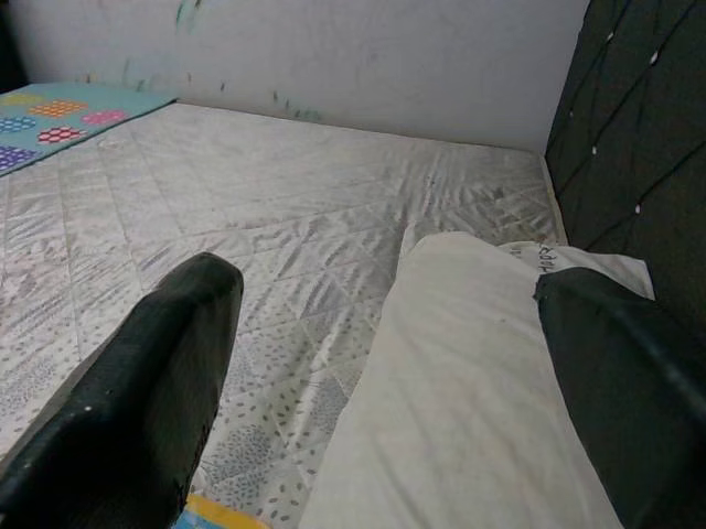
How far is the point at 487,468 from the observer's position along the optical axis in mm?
325

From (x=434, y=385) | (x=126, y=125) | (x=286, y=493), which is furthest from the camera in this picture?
(x=126, y=125)

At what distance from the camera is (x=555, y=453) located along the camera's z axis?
328 mm

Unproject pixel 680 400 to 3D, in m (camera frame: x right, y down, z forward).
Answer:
(0.045, 0.019, 0.062)

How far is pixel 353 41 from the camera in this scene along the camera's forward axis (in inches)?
49.86

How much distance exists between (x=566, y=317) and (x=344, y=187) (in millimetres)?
965

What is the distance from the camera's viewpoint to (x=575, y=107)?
1.011m

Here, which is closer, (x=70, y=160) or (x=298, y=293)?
(x=298, y=293)

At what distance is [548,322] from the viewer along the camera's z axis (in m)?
0.102

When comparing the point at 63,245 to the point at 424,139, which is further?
the point at 424,139

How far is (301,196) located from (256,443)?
598 millimetres

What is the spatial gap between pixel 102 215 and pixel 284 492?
682mm

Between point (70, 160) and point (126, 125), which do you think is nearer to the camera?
point (70, 160)

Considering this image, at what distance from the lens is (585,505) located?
299 millimetres

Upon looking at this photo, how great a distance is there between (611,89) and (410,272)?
51.8cm

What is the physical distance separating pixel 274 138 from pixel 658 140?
94.2 cm

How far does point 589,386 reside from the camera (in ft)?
0.276

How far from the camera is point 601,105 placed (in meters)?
0.834

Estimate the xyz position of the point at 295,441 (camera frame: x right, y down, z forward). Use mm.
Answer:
(-66, 204, 510)

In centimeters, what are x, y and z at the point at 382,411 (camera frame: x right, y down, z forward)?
(2.5, 13.3, 39.9)

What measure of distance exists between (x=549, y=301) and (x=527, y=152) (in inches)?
49.54

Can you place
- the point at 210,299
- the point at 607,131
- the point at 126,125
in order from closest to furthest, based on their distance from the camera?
the point at 210,299, the point at 607,131, the point at 126,125

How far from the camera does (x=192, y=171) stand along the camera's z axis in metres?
1.077
